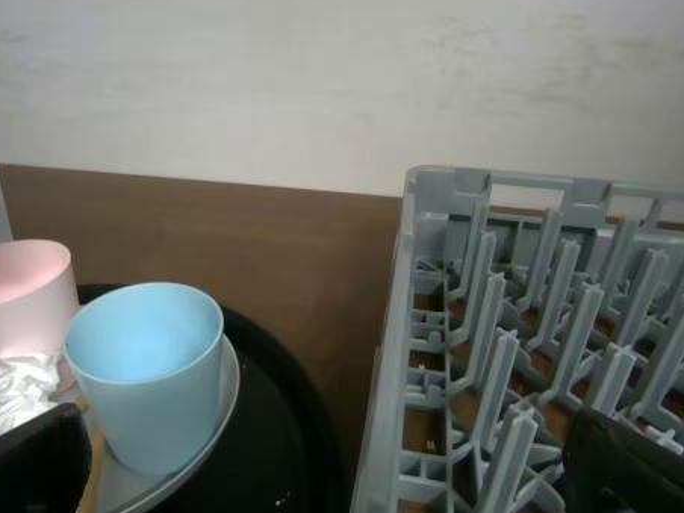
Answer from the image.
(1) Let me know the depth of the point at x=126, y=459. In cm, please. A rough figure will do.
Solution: approx. 25 centimeters
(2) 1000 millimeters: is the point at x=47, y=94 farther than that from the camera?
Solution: no
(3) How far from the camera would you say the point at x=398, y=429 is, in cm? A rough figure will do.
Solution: approx. 19 centimeters
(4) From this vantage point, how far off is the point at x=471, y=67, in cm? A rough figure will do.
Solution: approx. 54 centimeters
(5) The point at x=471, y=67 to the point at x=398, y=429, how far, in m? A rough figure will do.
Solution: approx. 0.46 meters
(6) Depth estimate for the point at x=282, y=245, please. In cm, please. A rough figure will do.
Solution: approx. 51 centimeters
